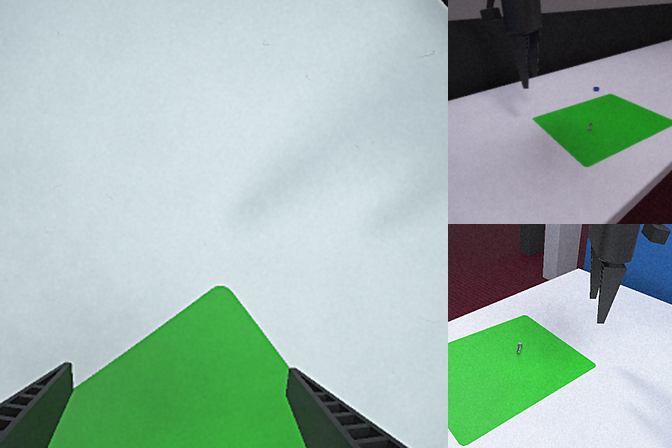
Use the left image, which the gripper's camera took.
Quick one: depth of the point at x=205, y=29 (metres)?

0.240

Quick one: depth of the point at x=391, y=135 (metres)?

0.257

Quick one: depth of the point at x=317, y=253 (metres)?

0.257

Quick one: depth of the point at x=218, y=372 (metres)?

0.256

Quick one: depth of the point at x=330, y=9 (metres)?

0.247

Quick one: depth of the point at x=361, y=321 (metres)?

0.263

